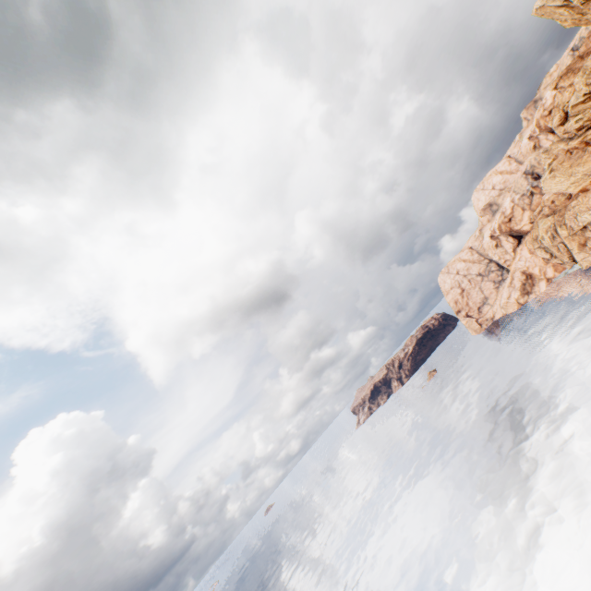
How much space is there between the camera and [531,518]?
3788 cm

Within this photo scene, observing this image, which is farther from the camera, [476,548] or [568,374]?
[568,374]

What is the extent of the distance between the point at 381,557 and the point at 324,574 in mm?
27600

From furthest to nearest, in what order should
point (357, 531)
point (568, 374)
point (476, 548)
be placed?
point (357, 531) → point (568, 374) → point (476, 548)

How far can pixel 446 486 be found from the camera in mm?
59719

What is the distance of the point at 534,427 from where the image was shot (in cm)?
5041

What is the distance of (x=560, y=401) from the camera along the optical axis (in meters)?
49.5

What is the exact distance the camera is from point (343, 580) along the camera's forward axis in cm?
6662

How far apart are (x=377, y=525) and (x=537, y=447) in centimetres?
4575

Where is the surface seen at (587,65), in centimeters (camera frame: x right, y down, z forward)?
(6046, -4766, 6112)

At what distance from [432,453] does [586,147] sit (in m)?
87.0

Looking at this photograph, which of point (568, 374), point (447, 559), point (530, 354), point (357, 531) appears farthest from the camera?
point (357, 531)

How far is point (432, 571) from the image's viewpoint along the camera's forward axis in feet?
150

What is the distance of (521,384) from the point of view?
6425 centimetres

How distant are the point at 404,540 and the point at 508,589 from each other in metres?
28.7

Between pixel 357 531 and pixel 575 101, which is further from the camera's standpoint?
pixel 357 531

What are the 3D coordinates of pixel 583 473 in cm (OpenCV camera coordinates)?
(3544, 2190, 3641)

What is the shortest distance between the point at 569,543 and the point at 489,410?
38805 mm

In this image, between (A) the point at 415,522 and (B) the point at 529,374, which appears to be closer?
(A) the point at 415,522

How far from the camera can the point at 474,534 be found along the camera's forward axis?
44.1 metres

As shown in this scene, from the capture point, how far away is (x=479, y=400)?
75938 mm

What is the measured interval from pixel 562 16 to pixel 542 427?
67.9 m

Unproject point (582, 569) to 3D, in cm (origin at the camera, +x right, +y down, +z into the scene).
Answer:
(2808, 2681, 2894)
